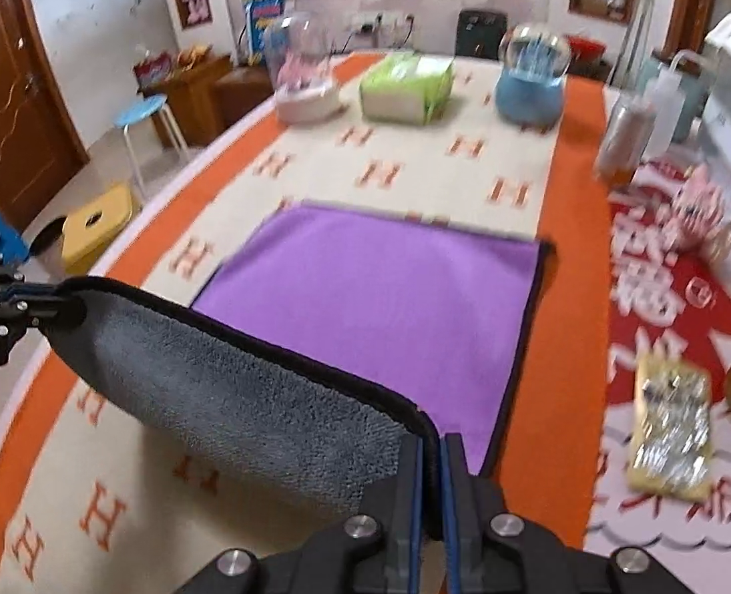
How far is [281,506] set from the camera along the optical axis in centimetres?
24.2

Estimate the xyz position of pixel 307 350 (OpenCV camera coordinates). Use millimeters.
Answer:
(-46, 41, 313)

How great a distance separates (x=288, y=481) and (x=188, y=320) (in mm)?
88

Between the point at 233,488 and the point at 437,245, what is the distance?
0.265 metres

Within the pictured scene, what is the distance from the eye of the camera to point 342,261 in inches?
14.55

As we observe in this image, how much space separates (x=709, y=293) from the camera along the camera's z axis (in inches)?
11.83

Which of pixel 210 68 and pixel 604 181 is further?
pixel 210 68

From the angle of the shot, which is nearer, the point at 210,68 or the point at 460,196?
the point at 460,196

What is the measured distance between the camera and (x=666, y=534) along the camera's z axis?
182 mm

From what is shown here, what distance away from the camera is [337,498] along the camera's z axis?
0.140 m

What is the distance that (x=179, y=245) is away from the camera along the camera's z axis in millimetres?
436

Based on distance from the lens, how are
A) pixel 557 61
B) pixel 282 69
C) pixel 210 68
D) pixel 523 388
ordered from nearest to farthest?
pixel 523 388, pixel 557 61, pixel 282 69, pixel 210 68

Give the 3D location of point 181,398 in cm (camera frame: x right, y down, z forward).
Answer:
(-9.0, 4.6, 17.9)

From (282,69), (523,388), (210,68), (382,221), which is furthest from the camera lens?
(210,68)

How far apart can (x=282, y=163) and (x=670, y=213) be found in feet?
1.575

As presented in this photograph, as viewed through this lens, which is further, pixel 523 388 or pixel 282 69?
pixel 282 69

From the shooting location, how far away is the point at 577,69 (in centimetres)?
129.3

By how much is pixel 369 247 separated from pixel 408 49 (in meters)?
1.993

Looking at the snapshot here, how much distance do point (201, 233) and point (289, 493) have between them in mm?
365

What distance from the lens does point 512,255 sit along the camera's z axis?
0.340 m

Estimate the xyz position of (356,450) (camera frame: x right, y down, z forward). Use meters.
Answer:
(-0.004, 0.054, 0.139)

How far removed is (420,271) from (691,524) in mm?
299

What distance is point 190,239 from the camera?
1.438 ft
